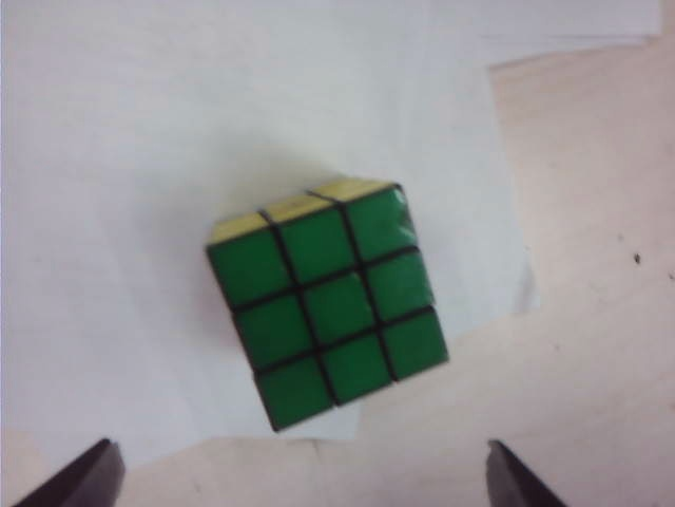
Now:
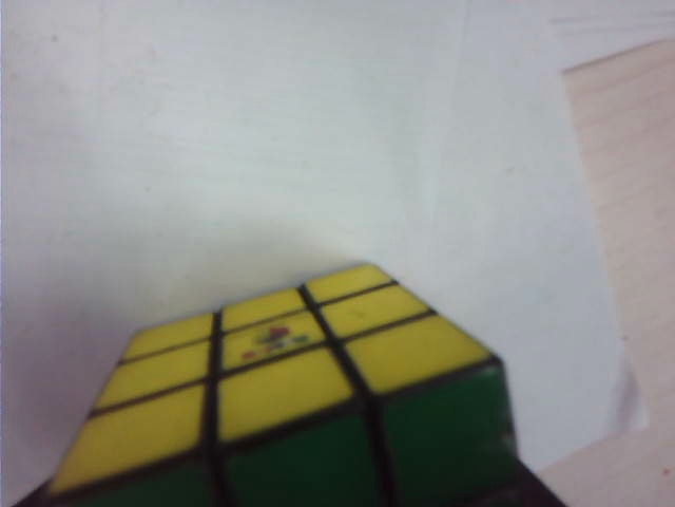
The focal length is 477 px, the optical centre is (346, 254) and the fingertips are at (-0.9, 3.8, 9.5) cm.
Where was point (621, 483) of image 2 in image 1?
[524, 350]
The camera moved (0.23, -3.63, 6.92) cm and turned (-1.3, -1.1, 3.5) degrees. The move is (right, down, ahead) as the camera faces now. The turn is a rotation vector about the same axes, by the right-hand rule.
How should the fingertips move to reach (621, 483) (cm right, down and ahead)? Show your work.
Match in image 1: (524, 350)
Lens distortion: small
Corrected for the turn = (524, 350) rotated by (1.3, 1.1, -3.5) degrees = (539, 328)
Shift in y = 328 - 483 = -155 px
Pixels from centre = 328 - 254 = 74 px
Depth = (focal length * move down - pixels from centre * move ahead) / shift = (477 * (-3.63) - 74 * 6.92) / (-155) = (-1731.51 - 512.08) / (-155) = -2243.59 / (-155) = 14.5 cm
Right of the camera = (x - centre x) * depth / focal length = (621 - 346) * 14.5 / 477 = 8.4 cm
Down from the camera = (y - centre y) * depth / focal length = (483 - 254) * 14.5 / 477 = 7.0 cm
Offset = (right, down, depth) - fingertips = (8.4, 7.0, 14.5) - (-0.9, 3.8, 9.5) = (9.3, 3.2, 5.0) cm
If I closed now, would that point be between the fingertips? no
